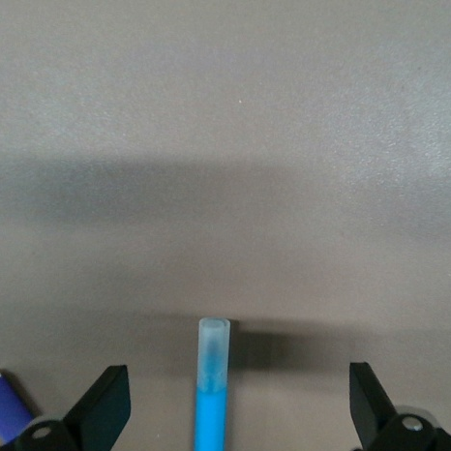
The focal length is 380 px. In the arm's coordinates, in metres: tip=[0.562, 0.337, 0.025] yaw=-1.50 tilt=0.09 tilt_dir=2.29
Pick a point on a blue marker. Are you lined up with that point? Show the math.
Blue marker: at (214, 336)
Where the gripper would land: (247, 339)
Offset right in the picture ≈ -0.015 m
Offset up in the picture ≈ 0.005 m
Picture right, in the arm's axes = (cos(yaw), sin(yaw)) = (cos(-1.50), sin(-1.50)) = (0.071, -0.997)
Picture up, in the arm's axes = (-sin(yaw), cos(yaw)) = (0.997, 0.071)
Move = offset right · picture right + offset up · picture up = -0.015 · (0.071, -0.997) + 0.005 · (0.997, 0.071) = (0.004, 0.015) m
Goal = tip + move = (0.562, 0.337) + (0.004, 0.015) = (0.566, 0.352) m
Length of the move = √(0.004² + 0.015²) = 0.016 m
Lined up (within 0.02 m)? 0.016 < 0.02, so yes
